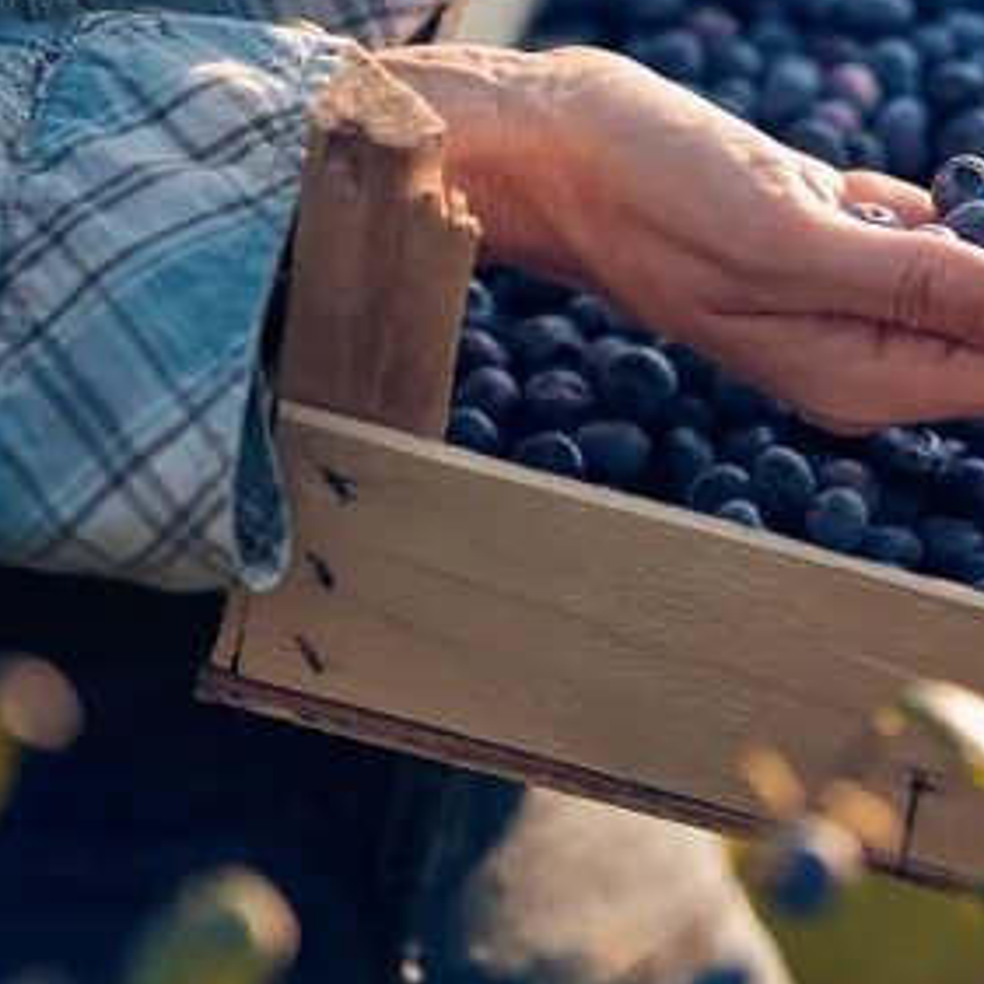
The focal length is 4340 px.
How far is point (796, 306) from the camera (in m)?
0.933
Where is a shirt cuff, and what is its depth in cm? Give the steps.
Position in the image: (141, 309)
Opposite edges: (92, 569), (197, 22)
Apparent span = √((197 − 92)² + (569 − 22)²) = 557 px
Real span ≈ 11.0 cm
Distance from the camera = focal length × real span / apparent span = 4340 × 11.0 / 557 = 85.7 cm
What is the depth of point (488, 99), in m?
0.943
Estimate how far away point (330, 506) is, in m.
0.876
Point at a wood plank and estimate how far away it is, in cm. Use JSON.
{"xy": [698, 670], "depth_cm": 88.1}
